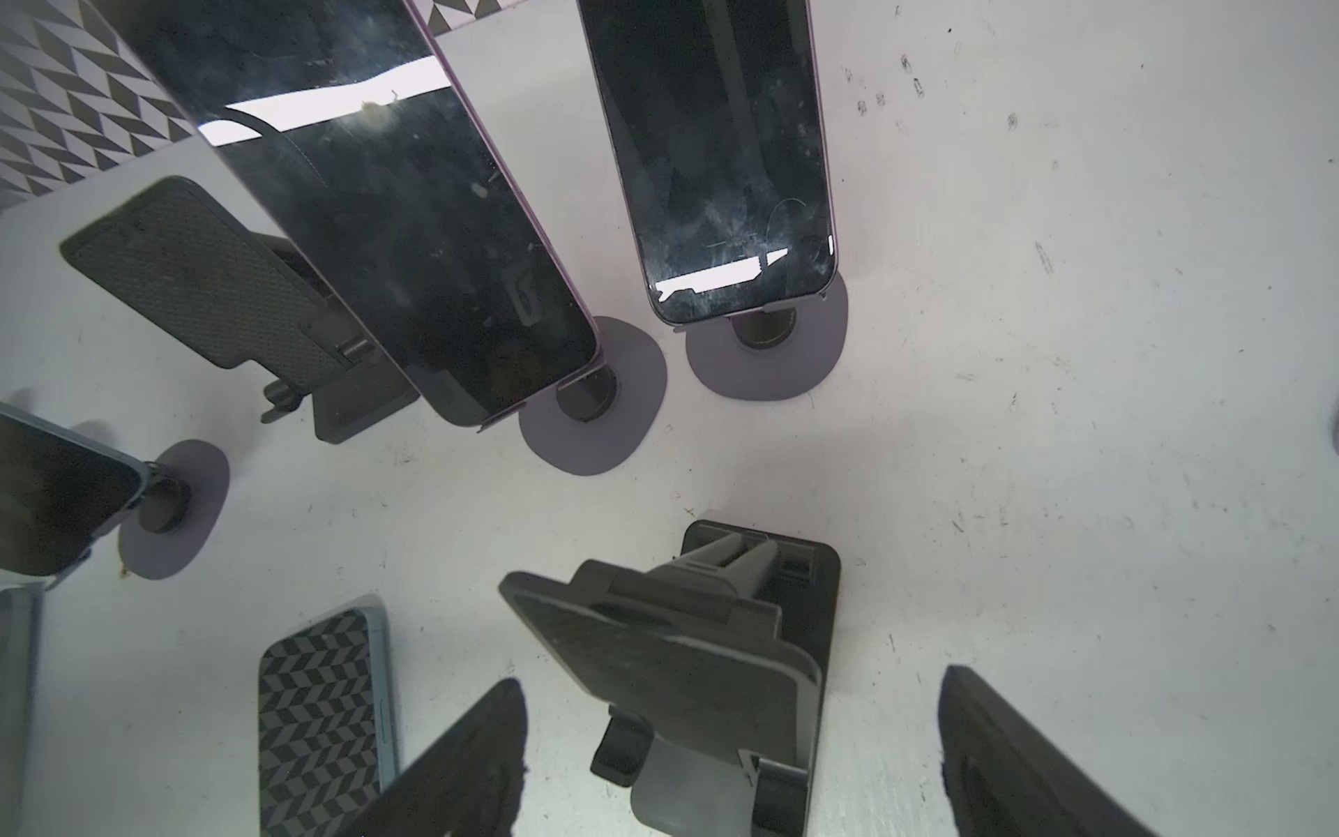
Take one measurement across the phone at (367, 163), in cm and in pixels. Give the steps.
Actual size ≈ 6.7 cm
Endpoints: (285, 233), (456, 89)
Apparent size = sqrt((456 - 285)^2 + (233 - 89)^2) = 224 px
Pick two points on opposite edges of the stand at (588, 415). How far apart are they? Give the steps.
Actual size ≈ 8.2 cm
Endpoints: (550, 464), (651, 338)
Apparent size = sqrt((651 - 550)^2 + (464 - 338)^2) = 161 px
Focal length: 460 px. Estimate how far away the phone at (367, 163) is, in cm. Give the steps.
Distance from the camera = focal length * actual size / apparent size = 460 * 6.7 / 224 = 13.8 cm
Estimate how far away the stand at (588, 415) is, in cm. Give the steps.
Distance from the camera = focal length * actual size / apparent size = 460 * 8.2 / 161 = 23.4 cm
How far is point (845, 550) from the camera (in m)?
0.199
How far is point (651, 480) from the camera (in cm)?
22.8
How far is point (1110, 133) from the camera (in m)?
0.225
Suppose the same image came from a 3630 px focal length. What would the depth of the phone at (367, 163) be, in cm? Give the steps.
Distance from the camera = focal length * actual size / apparent size = 3630 * 6.7 / 224 = 108.6 cm
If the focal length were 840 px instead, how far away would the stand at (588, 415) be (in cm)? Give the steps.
Distance from the camera = focal length * actual size / apparent size = 840 * 8.2 / 161 = 42.8 cm
